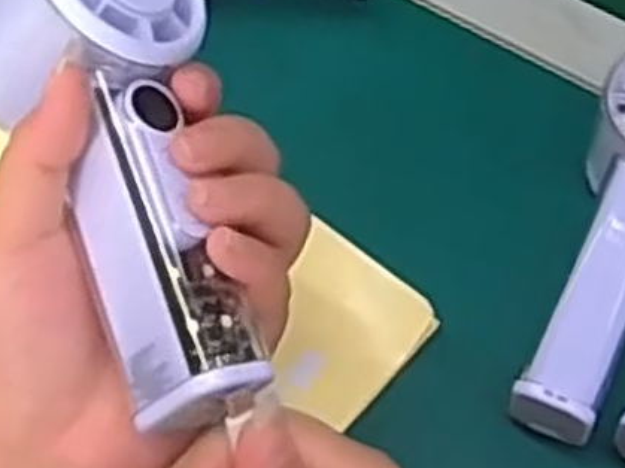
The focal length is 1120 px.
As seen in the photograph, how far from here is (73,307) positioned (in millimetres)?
327

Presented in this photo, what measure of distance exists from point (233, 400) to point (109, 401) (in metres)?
0.05

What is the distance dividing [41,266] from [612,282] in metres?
0.20

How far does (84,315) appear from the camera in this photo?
328 millimetres

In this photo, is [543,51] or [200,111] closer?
[200,111]

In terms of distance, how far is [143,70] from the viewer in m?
0.33

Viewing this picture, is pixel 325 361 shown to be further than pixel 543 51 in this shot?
No

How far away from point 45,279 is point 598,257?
0.19m

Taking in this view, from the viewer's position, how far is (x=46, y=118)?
1.032ft

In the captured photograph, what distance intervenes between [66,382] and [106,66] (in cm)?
9.1

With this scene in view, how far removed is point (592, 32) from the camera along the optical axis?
495mm

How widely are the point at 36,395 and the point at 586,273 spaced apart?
19.2 centimetres

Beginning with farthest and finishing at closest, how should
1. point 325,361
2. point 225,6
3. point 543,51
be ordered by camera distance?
point 225,6 > point 543,51 > point 325,361

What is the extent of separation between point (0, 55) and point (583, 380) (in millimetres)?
217

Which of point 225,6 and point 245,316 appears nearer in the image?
point 245,316

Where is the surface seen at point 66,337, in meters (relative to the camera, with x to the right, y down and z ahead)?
(-0.070, 0.029, 0.327)

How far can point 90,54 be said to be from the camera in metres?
0.32

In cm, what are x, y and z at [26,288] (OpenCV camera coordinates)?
(-8.0, 1.5, 32.3)

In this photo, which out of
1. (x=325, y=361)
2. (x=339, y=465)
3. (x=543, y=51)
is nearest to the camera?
(x=339, y=465)

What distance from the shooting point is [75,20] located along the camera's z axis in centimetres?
31.8

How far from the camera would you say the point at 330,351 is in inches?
16.89

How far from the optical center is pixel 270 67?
0.58 metres

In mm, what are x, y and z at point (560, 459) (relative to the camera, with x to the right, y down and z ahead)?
(95, 87, 429)
